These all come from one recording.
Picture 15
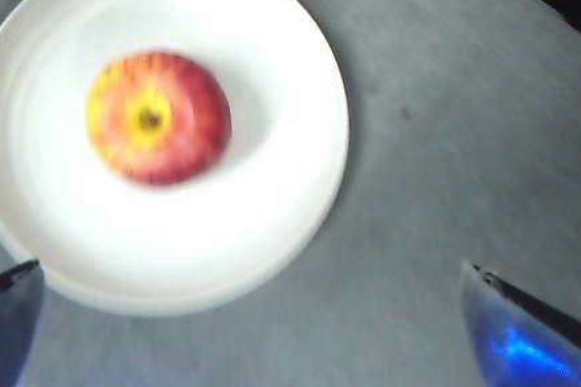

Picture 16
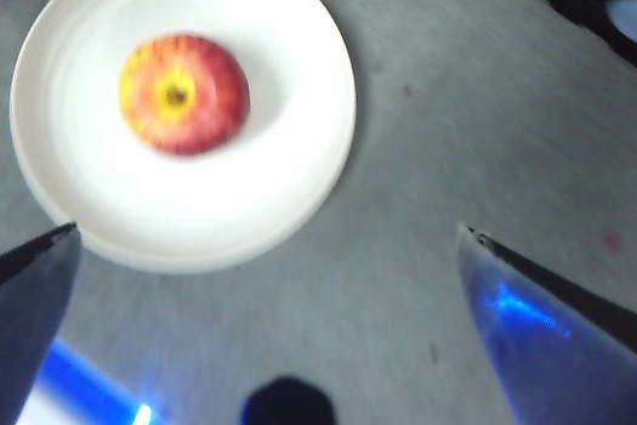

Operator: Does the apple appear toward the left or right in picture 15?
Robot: left
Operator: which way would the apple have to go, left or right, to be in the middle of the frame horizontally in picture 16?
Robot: right
